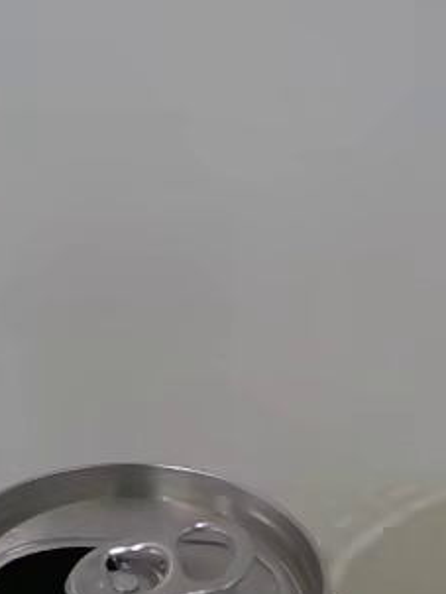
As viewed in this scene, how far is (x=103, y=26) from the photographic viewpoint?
0.404 meters

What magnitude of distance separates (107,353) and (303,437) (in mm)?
121

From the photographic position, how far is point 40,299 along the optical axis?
0.450 metres

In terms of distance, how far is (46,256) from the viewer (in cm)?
44.2

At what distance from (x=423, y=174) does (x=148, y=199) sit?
0.139 meters

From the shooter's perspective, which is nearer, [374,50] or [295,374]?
[374,50]

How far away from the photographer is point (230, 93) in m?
0.392

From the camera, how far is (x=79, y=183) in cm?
42.6

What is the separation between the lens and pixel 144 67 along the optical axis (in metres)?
0.402

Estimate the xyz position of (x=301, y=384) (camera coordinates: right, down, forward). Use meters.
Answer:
(0.041, 0.047, 0.415)

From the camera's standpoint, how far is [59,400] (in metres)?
0.460

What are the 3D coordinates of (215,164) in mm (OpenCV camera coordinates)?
(-5, -68, 402)

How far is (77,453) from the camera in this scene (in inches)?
18.23

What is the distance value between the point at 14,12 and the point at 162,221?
139mm

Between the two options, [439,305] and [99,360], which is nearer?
[439,305]

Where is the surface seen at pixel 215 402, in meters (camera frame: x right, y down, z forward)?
(-0.005, 0.059, 0.431)

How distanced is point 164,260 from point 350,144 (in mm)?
114

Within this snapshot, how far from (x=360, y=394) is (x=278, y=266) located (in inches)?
3.10

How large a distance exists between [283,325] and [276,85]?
120 mm

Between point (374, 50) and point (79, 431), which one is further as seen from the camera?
point (79, 431)

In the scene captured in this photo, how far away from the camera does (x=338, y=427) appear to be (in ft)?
1.360
